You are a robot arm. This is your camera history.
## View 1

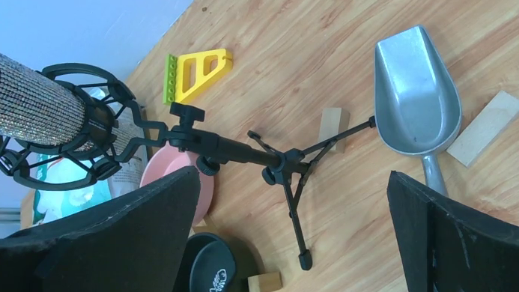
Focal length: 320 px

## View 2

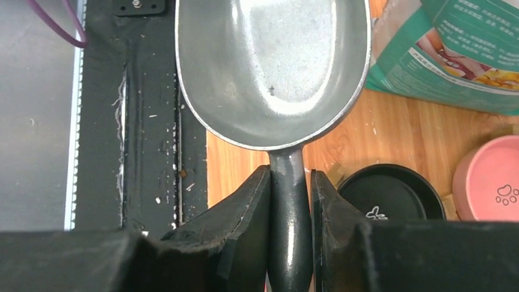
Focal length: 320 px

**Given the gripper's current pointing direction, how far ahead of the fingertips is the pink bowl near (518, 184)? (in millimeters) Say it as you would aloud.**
one hundred sixteen millimetres

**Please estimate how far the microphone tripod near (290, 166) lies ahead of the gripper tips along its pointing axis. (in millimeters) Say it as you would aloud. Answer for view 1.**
one hundred eighteen millimetres

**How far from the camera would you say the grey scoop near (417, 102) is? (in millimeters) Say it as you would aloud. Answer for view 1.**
three hundred forty millimetres

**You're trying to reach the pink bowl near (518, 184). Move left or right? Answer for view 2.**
right

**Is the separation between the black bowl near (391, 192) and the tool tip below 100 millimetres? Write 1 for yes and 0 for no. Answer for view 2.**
0

